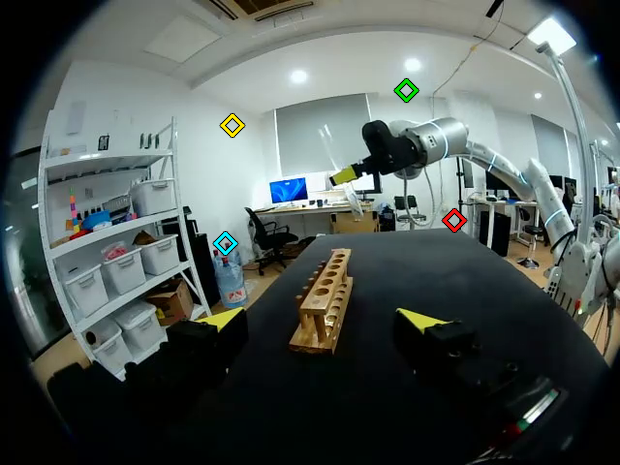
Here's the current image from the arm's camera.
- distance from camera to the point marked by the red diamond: 2.6 m
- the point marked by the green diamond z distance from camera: 2.1 m
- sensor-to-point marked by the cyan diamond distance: 2.4 m
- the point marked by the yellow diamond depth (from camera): 2.4 m
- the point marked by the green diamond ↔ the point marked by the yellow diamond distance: 2.5 m
